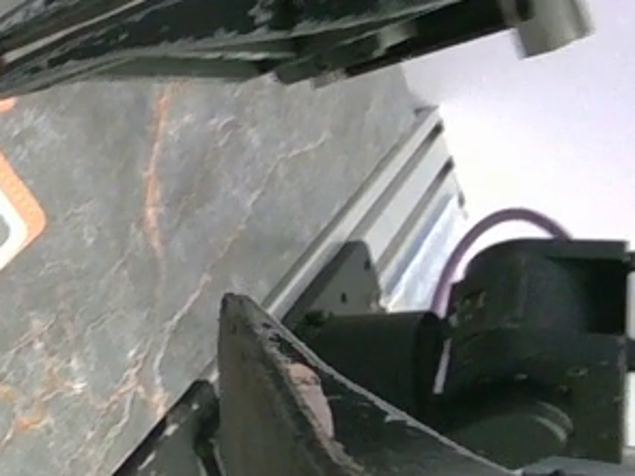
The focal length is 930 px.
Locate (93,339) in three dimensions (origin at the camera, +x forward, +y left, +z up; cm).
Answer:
(33.3, 8.2, -3.7)

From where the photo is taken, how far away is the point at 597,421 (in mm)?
383

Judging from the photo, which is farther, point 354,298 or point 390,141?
point 390,141

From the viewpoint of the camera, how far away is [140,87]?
1.240 feet

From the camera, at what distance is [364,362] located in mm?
433

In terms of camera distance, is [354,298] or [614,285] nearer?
[614,285]

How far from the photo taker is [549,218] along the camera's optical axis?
2.383ft

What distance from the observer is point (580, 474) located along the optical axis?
0.387 metres

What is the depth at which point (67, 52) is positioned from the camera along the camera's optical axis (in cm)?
20.6

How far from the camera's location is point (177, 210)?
393 millimetres

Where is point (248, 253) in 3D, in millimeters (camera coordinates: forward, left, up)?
(443, 34, -7)

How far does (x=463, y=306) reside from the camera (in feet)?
1.355

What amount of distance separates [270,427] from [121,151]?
0.917 feet

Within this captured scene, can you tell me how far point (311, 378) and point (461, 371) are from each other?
289 mm

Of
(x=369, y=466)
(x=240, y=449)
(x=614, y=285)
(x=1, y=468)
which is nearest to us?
(x=369, y=466)

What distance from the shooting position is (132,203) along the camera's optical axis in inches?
14.28

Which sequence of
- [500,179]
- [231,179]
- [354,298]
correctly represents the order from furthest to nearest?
[500,179], [354,298], [231,179]

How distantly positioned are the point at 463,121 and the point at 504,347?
14.32 inches

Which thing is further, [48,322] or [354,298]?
[354,298]

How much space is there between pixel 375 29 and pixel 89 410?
0.596 ft

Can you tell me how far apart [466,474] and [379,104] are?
551mm

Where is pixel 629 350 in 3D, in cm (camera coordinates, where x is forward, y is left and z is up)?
(37.8, -11.1, -4.1)
